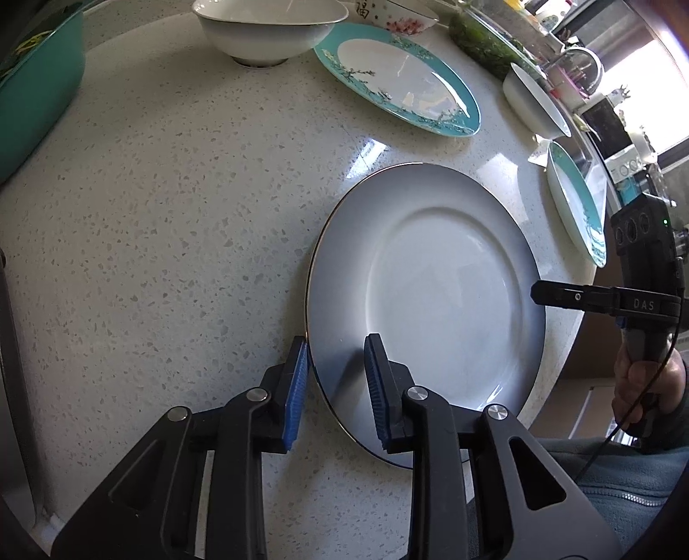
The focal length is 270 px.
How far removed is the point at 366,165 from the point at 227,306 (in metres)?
0.129

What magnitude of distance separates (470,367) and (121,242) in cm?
23.2

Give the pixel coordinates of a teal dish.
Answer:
(34, 86)

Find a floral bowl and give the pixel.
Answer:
(405, 17)

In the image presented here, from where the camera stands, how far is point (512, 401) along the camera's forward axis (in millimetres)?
147

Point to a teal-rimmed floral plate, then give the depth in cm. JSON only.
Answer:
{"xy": [396, 82], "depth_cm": 19.1}

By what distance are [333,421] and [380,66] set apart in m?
0.296

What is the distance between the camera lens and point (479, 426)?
63mm

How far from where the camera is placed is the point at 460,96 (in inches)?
8.74

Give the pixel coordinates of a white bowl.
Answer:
[267, 30]

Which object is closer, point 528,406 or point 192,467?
point 192,467

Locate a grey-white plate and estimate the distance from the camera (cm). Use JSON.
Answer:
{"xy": [430, 293], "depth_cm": 15.5}

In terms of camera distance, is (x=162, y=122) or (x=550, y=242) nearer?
(x=162, y=122)

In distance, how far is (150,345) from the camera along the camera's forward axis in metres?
0.113

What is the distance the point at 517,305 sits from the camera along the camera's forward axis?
0.559 ft

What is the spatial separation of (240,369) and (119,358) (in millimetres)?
73

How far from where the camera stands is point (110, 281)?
0.362ft

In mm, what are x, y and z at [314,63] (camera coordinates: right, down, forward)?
(-20, -203, 183)

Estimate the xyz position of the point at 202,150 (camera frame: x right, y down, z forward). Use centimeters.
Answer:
(-8.6, -8.5, 14.0)

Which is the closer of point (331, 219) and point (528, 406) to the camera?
point (331, 219)

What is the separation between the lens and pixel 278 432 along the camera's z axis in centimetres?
6.4

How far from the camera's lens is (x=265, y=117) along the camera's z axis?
157 millimetres
